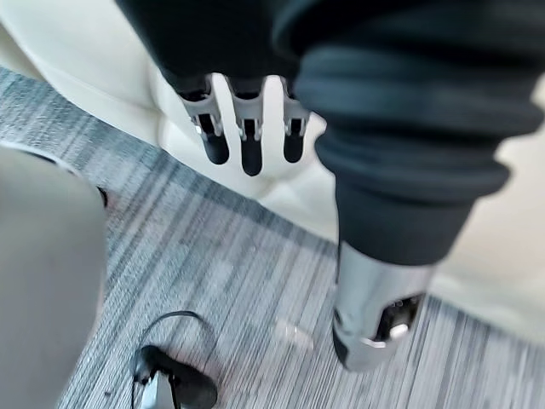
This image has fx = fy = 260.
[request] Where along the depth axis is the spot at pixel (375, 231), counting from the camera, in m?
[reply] 0.062 meters.
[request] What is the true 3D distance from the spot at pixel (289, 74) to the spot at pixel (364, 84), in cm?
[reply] 2.3 centimeters.
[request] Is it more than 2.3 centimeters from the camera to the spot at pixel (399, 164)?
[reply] Yes.
